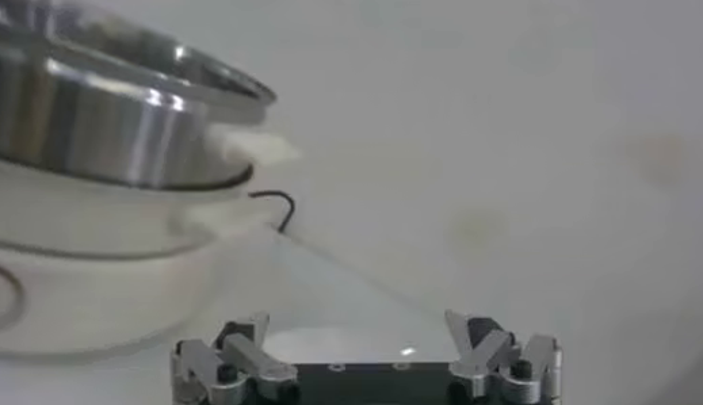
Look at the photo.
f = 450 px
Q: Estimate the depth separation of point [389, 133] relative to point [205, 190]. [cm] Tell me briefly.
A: Point [389, 133] sits 31.4cm further back.
